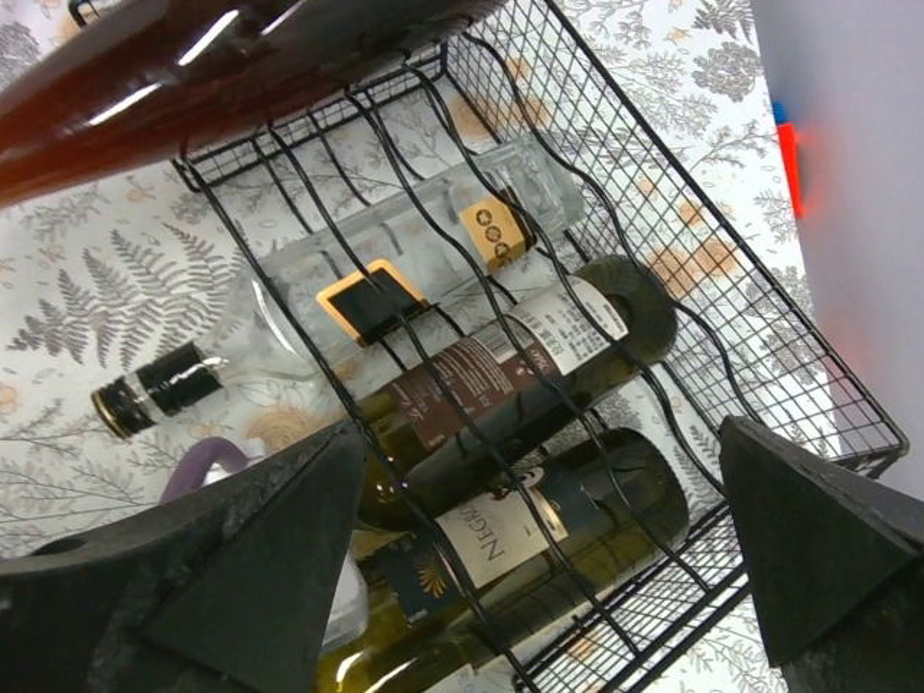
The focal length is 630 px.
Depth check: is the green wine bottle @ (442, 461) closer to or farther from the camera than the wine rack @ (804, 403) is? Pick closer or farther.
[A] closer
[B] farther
[A] closer
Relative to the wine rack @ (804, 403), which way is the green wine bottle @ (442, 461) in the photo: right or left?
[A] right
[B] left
[B] left
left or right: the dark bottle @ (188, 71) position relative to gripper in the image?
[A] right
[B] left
[B] left
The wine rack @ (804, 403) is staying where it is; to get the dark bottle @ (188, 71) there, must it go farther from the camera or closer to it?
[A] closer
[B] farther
[B] farther
